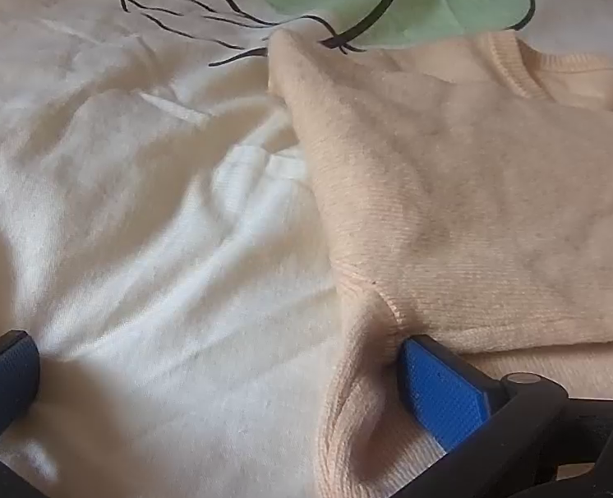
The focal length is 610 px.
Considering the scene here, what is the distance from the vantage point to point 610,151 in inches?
8.78

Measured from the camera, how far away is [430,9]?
337 millimetres

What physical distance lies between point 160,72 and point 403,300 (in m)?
0.133

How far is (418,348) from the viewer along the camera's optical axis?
0.133 meters

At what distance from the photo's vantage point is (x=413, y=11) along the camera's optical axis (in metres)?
0.330

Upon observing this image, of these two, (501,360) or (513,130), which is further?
(513,130)

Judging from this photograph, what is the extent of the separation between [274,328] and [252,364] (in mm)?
12

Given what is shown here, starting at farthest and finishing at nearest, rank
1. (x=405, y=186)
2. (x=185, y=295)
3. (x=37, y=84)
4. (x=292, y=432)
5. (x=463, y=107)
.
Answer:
(x=463, y=107)
(x=37, y=84)
(x=405, y=186)
(x=185, y=295)
(x=292, y=432)

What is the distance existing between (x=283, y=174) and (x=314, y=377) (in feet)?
0.245

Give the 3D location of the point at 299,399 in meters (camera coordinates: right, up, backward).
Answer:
(-0.001, -0.033, -0.131)

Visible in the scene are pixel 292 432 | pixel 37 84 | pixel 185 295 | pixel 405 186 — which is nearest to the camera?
pixel 292 432

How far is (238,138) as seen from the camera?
19.8cm

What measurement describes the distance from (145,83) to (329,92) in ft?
0.227

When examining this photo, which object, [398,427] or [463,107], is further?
[463,107]

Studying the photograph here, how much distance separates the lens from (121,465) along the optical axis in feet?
0.375

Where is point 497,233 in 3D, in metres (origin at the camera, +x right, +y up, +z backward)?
(0.056, 0.004, -0.173)

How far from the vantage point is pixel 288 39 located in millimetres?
220

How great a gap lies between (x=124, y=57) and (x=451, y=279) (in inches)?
6.00

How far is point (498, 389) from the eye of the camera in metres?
0.105

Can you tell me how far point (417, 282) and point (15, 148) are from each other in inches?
4.86

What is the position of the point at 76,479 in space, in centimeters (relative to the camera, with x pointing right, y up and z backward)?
(-4.4, -4.7, -11.0)

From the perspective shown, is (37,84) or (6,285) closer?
(6,285)

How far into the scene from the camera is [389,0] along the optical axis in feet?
1.081
